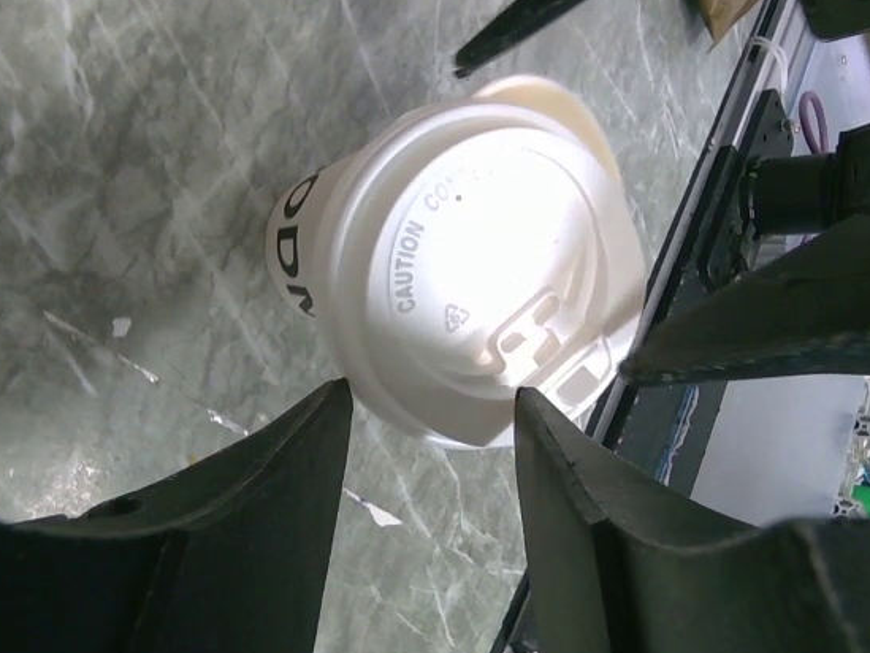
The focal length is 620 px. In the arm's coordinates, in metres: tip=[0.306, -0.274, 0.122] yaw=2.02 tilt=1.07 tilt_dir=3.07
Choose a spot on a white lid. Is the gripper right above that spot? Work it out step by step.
White lid: pixel (492, 297)
Where the gripper would land: (431, 399)
Error right in the picture ≈ 0.009 m
Error up in the picture ≈ 0.024 m
Picture right, in the arm's axes = (cos(yaw), sin(yaw)) = (cos(2.02), sin(2.02)) = (-0.434, 0.901)
Picture up, in the arm's axes = (-sin(yaw), cos(yaw)) = (-0.901, -0.434)
Move = error right · picture right + error up · picture up = 0.009 · (-0.434, 0.901) + 0.024 · (-0.901, -0.434) = (-0.026, -0.002) m
Target = tip + move = (0.306, -0.274) + (-0.026, -0.002) = (0.280, -0.276) m
Length of the move = √((-0.026)² + (-0.002)²) = 0.026 m
Lined up (within 0.02 m)? 0.026 ≥ 0.02, so no
